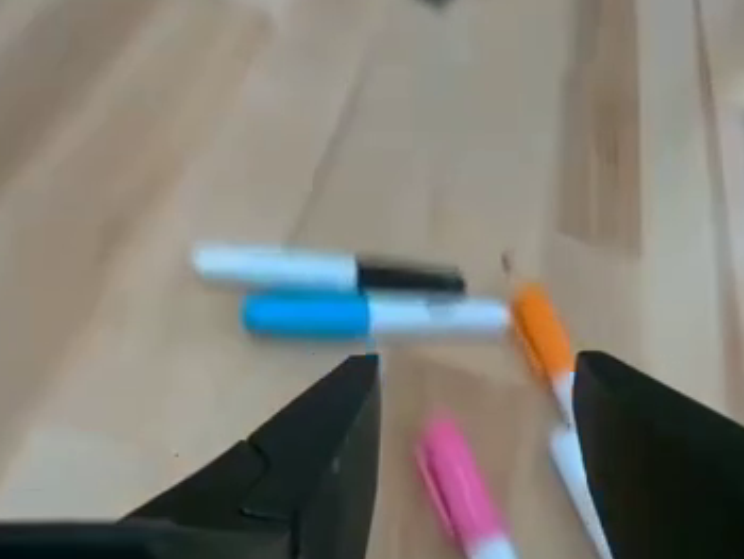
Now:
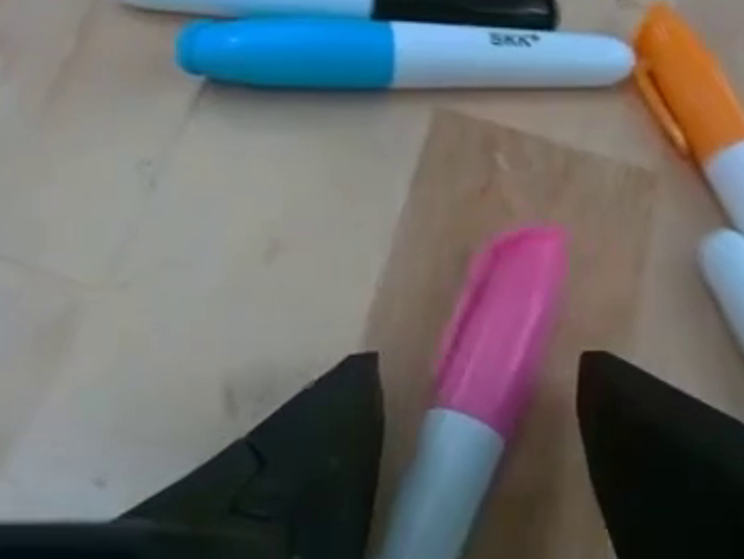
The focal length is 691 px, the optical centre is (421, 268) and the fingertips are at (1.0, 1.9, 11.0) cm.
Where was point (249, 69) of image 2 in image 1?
[285, 326]
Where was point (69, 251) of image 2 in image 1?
[176, 443]
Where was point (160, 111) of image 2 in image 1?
[228, 352]
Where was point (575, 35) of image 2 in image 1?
[476, 298]
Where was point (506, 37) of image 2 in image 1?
[435, 301]
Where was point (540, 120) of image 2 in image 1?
[455, 356]
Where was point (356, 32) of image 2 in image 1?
[346, 300]
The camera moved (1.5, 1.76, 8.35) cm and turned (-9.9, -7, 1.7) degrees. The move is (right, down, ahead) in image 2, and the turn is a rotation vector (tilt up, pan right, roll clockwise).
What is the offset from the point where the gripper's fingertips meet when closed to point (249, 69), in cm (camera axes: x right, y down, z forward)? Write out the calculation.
Same point in image 1: (285, 326)
Lens distortion: small
Corrected for the turn = (285, 326) rotated by (9.9, 7, -1.7) degrees = (371, 209)
Disparity in y = 209 - 69 = 140 px
Pixels from centre = 209 - 268 = -59 px
Depth = (focal length * move down - pixels from centre * move ahead) / disparity = (691 * 1.76 - (-59) * 8.35) / 140 = (1216.16 - (-492.65)) / 140 = 1708.81 / 140 = 12.2 cm
Right of the camera = (x - centre x) * depth / focal length = (249 - 421) * 12.2 / 691 = -3.0 cm
Down from the camera = (y - centre y) * depth / focal length = (69 - 268) * 12.2 / 691 = -3.5 cm
Offset = (right, down, depth) - fingertips = (-3.0, -3.5, 12.2) - (1.0, 1.9, 11.0) = (-4.0, -5.4, 1.2) cm
Between the fingers? no
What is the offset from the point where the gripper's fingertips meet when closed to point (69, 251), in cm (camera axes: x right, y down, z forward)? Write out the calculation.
Same point in image 1: (176, 443)
Lens distortion: small
Corrected for the turn = (176, 443) rotated by (9.9, 7, -1.7) degrees = (276, 322)
Disparity in x = 276 - 69 = 207 px
Pixels from centre = 276 - 421 = -145 px
Depth = (focal length * move right - pixels from centre * move ahead) / disparity = (691 * 1.5 - (-145) * 8.35) / 207 = (1036.5 - (-1210.75)) / 207 = 2247.25 / 207 = 10.9 cm
Right of the camera = (x - centre x) * depth / focal length = (69 - 421) * 10.9 / 691 = -5.6 cm
Down from the camera = (y - centre y) * depth / focal length = (251 - 268) * 10.9 / 691 = -0.3 cm
Offset = (right, down, depth) - fingertips = (-5.6, -0.3, 10.9) - (1.0, 1.9, 11.0) = (-6.6, -2.2, -0.1) cm
Between the fingers? no
